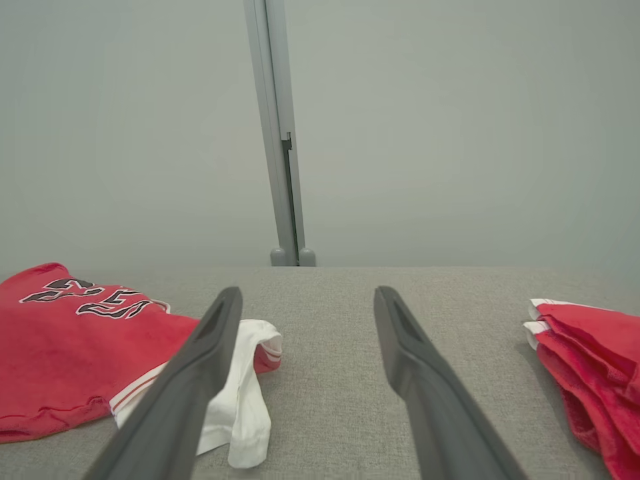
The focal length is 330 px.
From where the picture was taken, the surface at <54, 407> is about 23.3 centimeters away.
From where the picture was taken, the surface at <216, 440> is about 21.6 centimeters away.
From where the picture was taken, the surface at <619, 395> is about 19.8 centimeters away.
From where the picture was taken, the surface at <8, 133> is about 73.1 centimeters away.
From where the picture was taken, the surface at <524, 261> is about 73.5 centimeters away.
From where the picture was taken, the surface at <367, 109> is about 63.8 centimeters away.
